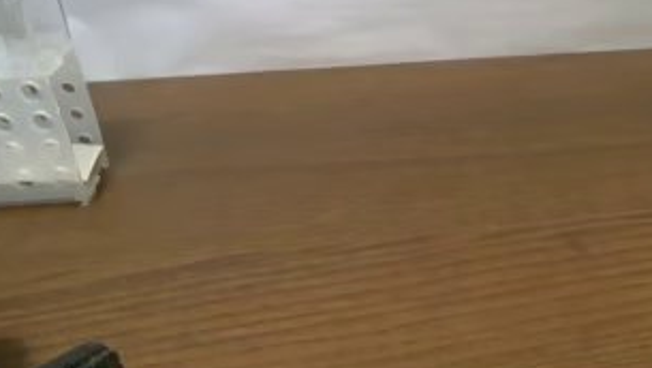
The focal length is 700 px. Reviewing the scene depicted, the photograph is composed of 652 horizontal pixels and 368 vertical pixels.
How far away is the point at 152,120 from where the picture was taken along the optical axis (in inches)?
22.47

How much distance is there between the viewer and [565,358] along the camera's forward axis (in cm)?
31.9

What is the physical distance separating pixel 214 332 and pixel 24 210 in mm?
183

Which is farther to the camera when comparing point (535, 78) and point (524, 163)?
point (535, 78)

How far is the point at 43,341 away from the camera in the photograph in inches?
14.73

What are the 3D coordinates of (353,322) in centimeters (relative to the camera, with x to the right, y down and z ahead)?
(1.5, 7.0, 36.0)

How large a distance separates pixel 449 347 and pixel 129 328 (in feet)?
0.53

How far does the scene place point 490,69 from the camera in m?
0.61

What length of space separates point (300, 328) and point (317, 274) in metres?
0.04

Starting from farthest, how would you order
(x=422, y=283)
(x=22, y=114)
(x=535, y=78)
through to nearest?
(x=535, y=78)
(x=22, y=114)
(x=422, y=283)

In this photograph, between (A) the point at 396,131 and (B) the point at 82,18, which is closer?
(A) the point at 396,131

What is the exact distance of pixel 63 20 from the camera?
2.019 ft

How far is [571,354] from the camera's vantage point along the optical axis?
321mm

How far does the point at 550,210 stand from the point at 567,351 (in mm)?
121

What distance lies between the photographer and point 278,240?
0.43 meters

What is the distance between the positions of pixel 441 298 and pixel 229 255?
126 millimetres

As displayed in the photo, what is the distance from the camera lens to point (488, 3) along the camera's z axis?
601 millimetres

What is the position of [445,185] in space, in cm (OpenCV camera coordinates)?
(8.0, 0.1, 45.7)

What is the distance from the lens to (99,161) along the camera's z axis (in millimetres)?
498

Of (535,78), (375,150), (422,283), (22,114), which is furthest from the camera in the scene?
(535,78)

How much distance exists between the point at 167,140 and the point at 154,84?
0.346 ft

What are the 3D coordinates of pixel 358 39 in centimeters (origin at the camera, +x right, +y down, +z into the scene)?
(3.0, -12.7, 62.2)

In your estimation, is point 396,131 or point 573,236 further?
point 396,131
